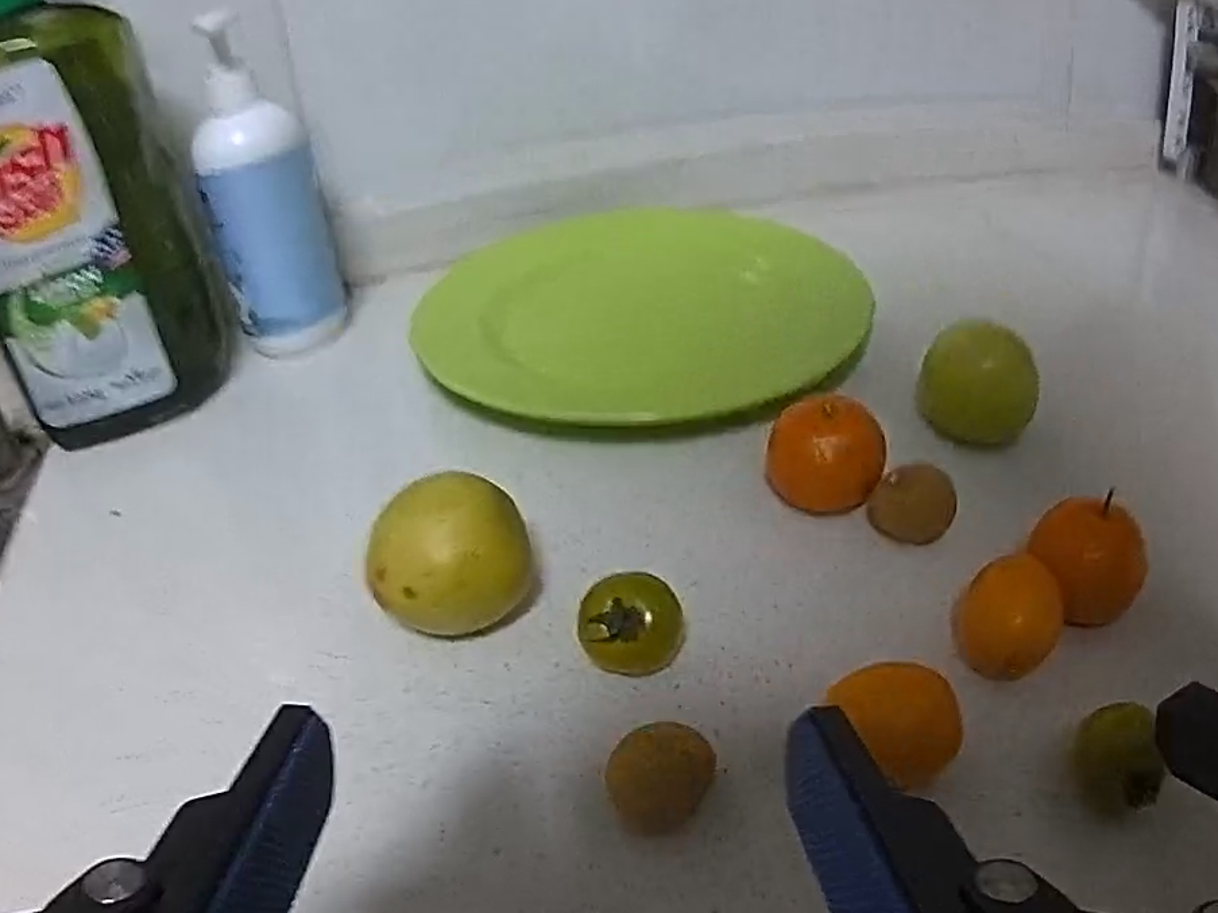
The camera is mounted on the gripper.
**Ranked by vertical place in the image, with rank 1 nearest the top edge, which of the green apple seen at <977, 382> or the dish soap bottle seen at <84, 238> has the higher-numbered rank?
(A) the green apple (B) the dish soap bottle**
A

**If the photo were rotated 90 degrees clockwise, which would be further left: the green apple seen at <977, 382> or the white pump bottle seen at <269, 197>?
(A) the green apple (B) the white pump bottle**
A

**Would sliding the yellow-green apple seen at <451, 554> a little leftward in the image bring it nearer to the dish soap bottle seen at <84, 238>?
(A) no (B) yes**
B

